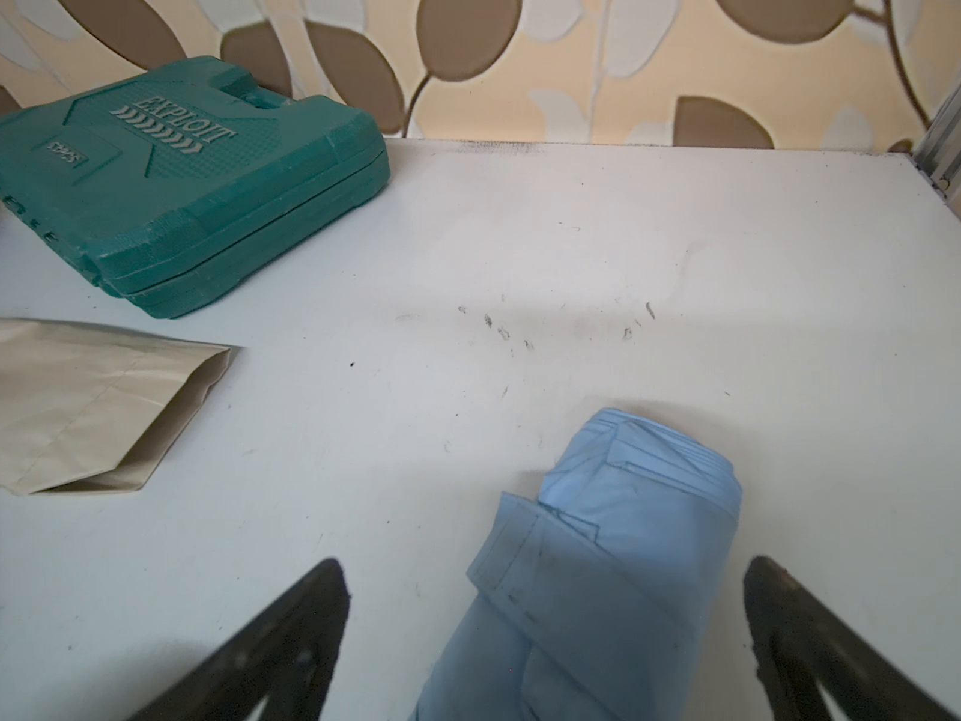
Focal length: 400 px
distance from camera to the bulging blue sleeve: 12 cm
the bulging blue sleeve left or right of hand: Right
